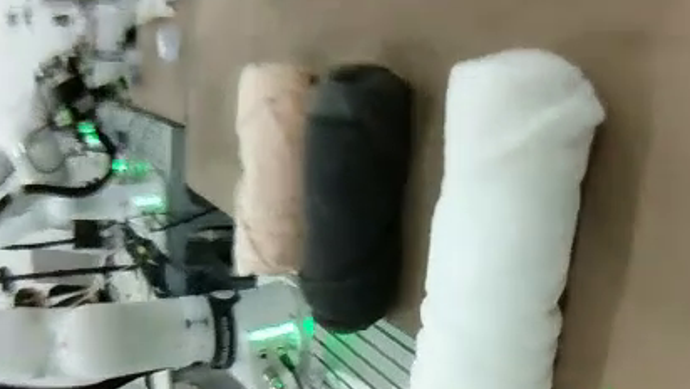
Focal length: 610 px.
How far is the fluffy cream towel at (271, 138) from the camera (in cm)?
60.7
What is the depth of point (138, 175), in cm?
228.3
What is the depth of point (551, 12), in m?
0.35
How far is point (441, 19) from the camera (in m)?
0.43
